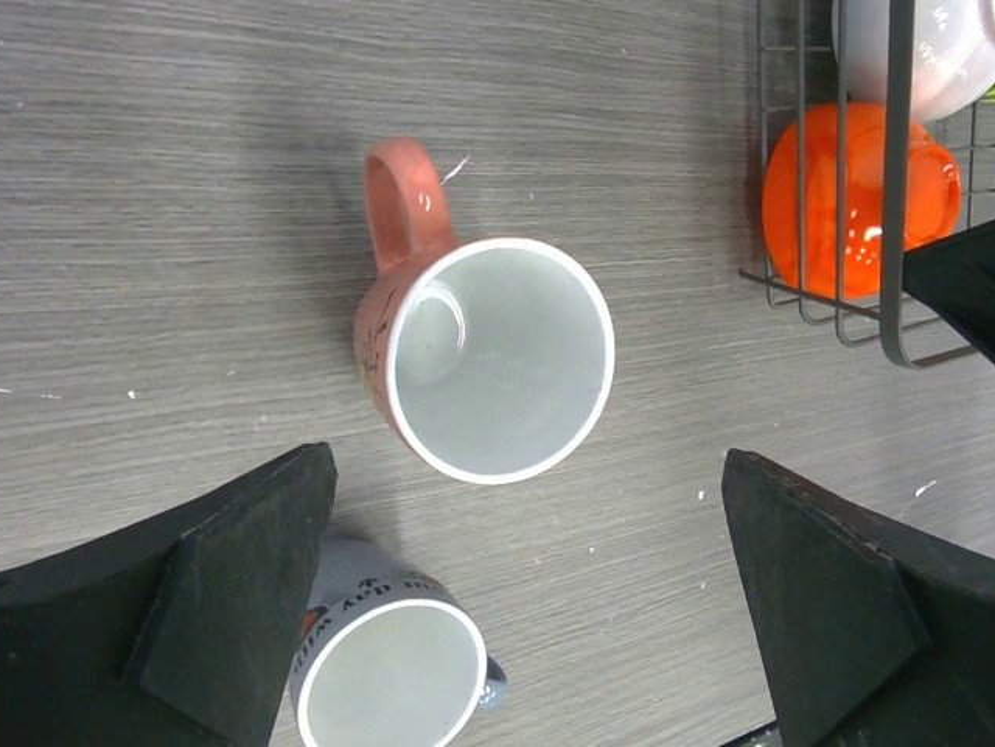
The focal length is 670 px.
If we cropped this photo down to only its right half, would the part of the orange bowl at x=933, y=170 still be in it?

yes

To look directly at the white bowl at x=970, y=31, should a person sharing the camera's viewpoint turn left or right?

right

